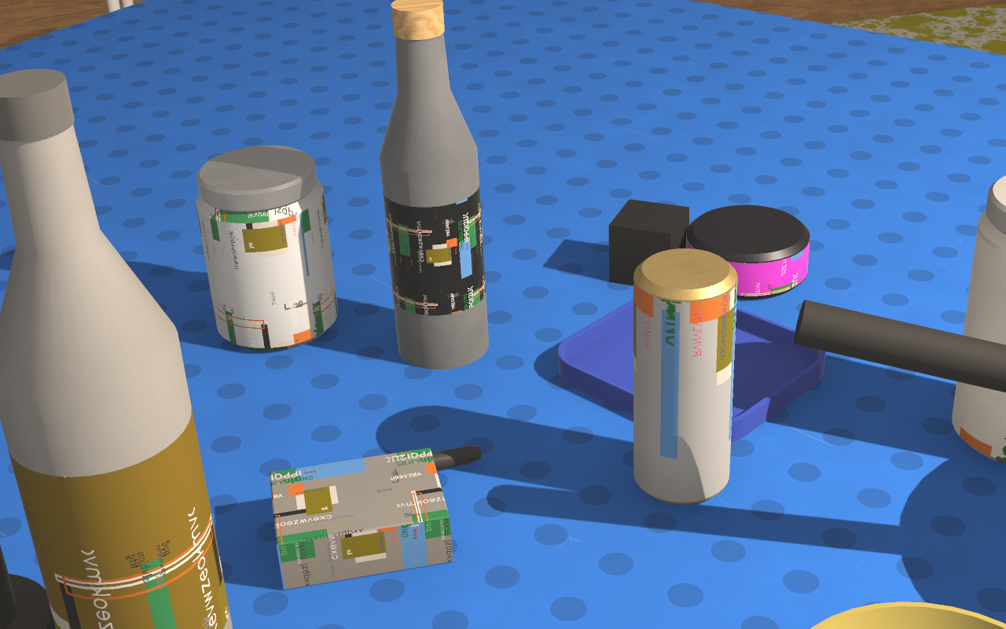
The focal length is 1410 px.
am i right that the jar at (266, 247) is further from camera than the can at (683, 373)
yes
How much extra depth does the bottle at (432, 202) have over pixel (796, 594)? In cm, please.
around 14.2 cm
Who's closer to the camera, pixel (842, 354) or pixel (740, 391)?
pixel (842, 354)
Given 100 cm, is the box at (359, 518) nearer the camera than that?
yes
